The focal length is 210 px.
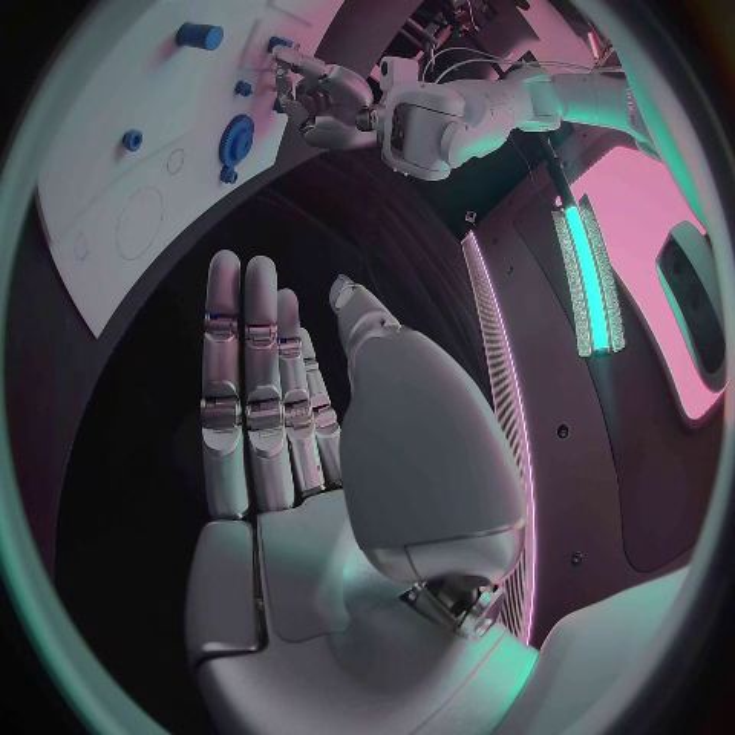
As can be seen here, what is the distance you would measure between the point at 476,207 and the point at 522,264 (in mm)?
1265

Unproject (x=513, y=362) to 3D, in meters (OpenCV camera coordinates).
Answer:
(1.246, -0.039, 1.420)

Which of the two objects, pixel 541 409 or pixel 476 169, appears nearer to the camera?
pixel 541 409

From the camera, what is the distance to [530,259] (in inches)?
59.04

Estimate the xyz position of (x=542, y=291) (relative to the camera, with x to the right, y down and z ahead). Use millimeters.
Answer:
(1541, -521, 1306)

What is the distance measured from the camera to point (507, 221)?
1.928 metres

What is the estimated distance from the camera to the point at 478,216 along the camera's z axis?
7.975ft

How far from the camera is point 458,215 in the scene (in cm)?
251.4

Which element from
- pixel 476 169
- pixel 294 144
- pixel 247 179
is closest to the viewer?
pixel 247 179

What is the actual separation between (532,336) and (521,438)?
0.685m

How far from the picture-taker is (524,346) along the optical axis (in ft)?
4.471

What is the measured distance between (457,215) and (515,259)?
4.020 ft

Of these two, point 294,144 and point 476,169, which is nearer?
point 294,144

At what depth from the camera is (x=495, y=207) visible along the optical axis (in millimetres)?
2215

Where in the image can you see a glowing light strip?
(588, 282)

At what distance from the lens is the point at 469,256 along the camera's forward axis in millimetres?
2448

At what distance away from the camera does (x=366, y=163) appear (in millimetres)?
1492

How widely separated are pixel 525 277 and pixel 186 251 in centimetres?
229.8
